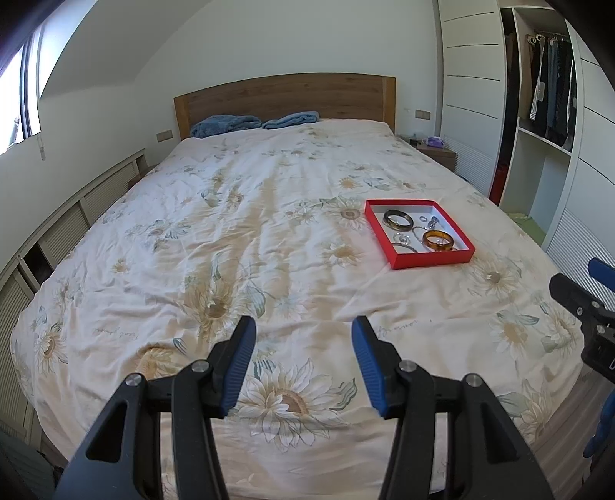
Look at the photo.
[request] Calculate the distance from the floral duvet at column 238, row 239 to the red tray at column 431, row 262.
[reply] Estimated: 41.2 cm.
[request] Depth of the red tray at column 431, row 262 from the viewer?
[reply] Around 41.8 cm.
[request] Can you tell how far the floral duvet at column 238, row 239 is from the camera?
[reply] 51.7 cm or so.
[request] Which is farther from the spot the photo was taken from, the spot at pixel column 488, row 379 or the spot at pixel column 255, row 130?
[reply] Looks like the spot at pixel column 255, row 130.
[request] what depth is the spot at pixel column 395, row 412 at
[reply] Depth: 6.4 cm.
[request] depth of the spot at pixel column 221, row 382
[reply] About 7.2 cm from the camera.
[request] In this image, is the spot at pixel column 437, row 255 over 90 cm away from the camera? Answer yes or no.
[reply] No
